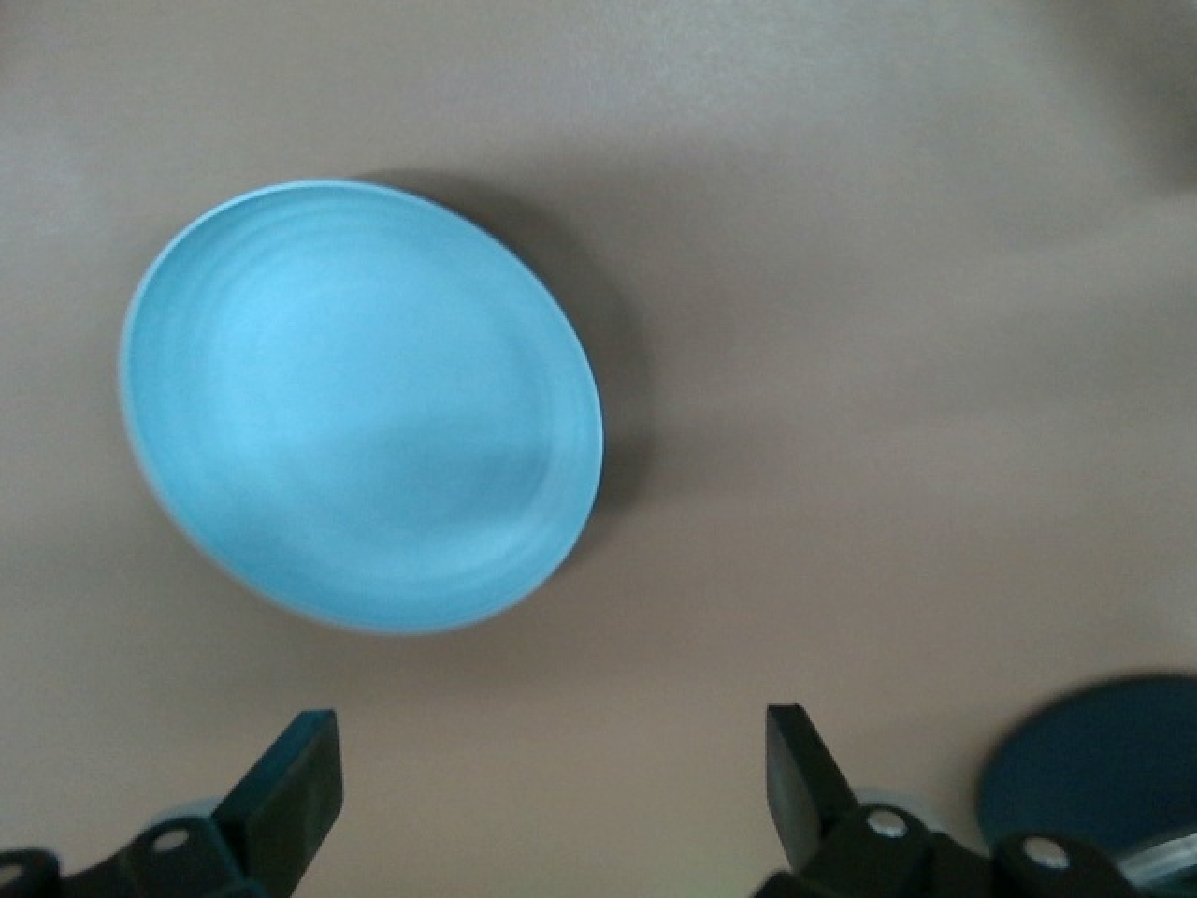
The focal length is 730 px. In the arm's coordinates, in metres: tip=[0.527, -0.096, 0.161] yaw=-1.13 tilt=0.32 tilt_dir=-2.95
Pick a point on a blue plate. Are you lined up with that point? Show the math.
Blue plate: at (360, 397)
Spot straight below the gripper: (602, 442)
Offset right in the image ≈ -0.107 m
Offset up in the image ≈ 0.015 m
Image right, in the arm's axes = (cos(yaw), sin(yaw)) = (cos(-1.13), sin(-1.13)) = (0.427, -0.904)
Image up, in the arm's axes = (-sin(yaw), cos(yaw)) = (0.904, 0.427)
Move = offset right * image right + offset up * image up = -0.107 * (0.427, -0.904) + 0.015 * (0.904, 0.427) = (-0.032, 0.103) m
Goal = tip + move = (0.527, -0.096) + (-0.032, 0.103) = (0.495, 0.007) m
Distance to move = sqrt((-0.032)^2 + 0.103^2) = 0.108 m
Lined up (within 0.02 m)? 0.108 >= 0.02, so no
